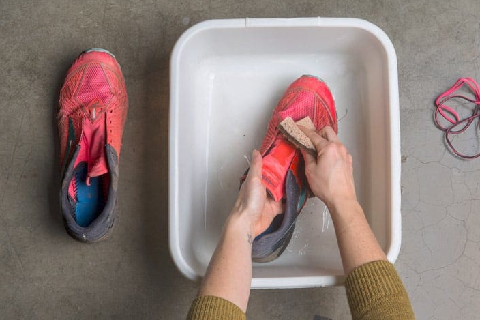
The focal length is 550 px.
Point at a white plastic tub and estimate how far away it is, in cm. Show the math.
Position in the image: (238, 120)
Edges: (251, 284), (306, 20)
Span in the image = sqrt((306 - 251)**2 + (284 - 20)**2) = 270 px
Actual span ~ 37.5 cm
Distance from the camera = focal length * actual span / span in the image = 550 * 37.5 / 270 = 76.4 cm
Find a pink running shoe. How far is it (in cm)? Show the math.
Position in the image: (91, 143)
Edges: (86, 241), (95, 49)
Span in the image = sqrt((95 - 86)**2 + (241 - 49)**2) = 192 px
Actual span ~ 26.1 cm
Distance from the camera = focal length * actual span / span in the image = 550 * 26.1 / 192 = 74.8 cm
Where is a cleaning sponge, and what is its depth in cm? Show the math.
Position in the image: (298, 133)
Edges: (284, 119), (316, 153)
Span in the image = sqrt((316 - 284)**2 + (153 - 119)**2) = 47 px
Actual span ~ 6.0 cm
Distance from the camera = focal length * actual span / span in the image = 550 * 6.0 / 47 = 70.2 cm
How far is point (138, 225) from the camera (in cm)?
78.5
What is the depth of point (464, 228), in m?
0.80
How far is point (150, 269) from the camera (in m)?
0.78
